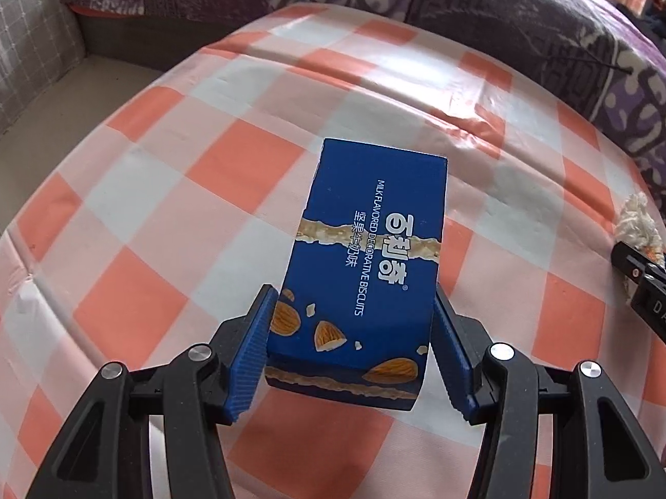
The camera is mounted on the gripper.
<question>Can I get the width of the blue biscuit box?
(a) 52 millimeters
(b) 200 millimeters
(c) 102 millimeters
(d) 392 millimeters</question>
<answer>a</answer>
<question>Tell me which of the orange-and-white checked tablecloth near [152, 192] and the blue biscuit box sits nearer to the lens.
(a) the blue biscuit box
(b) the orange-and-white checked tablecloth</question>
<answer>a</answer>
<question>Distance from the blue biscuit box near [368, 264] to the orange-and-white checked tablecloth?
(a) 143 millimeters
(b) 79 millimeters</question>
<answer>a</answer>
